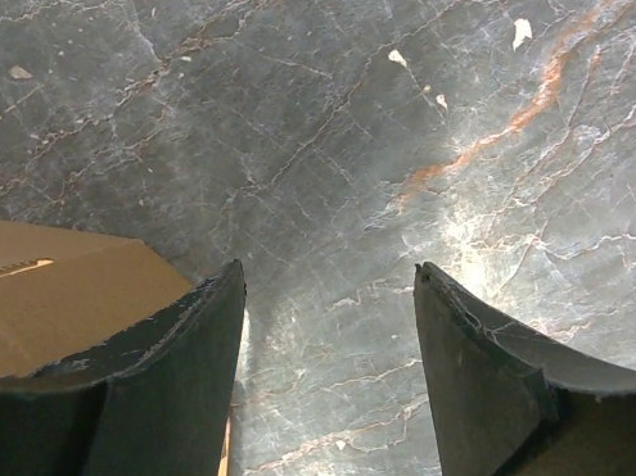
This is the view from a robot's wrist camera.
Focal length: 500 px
closer to camera (the point at [632, 300] vs the point at [204, 304]) ... the point at [204, 304]
camera depth of the point at [296, 68] ... 20 cm
the point at [195, 402] depth (from camera) ... 10 cm
the point at [549, 302] z distance from camera ... 22 cm
